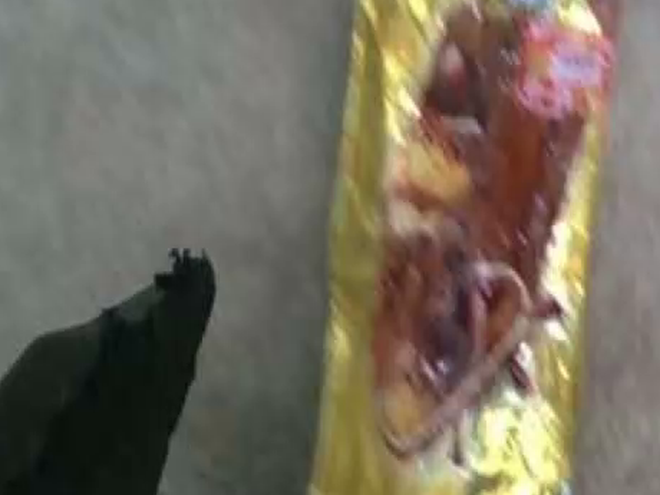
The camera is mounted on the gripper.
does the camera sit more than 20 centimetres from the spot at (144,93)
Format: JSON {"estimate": false}
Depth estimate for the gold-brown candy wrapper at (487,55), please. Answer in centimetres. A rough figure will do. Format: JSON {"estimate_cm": 17}
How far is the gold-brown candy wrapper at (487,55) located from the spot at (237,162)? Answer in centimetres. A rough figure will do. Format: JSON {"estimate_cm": 6}
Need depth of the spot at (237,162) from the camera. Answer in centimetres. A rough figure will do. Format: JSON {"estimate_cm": 17}
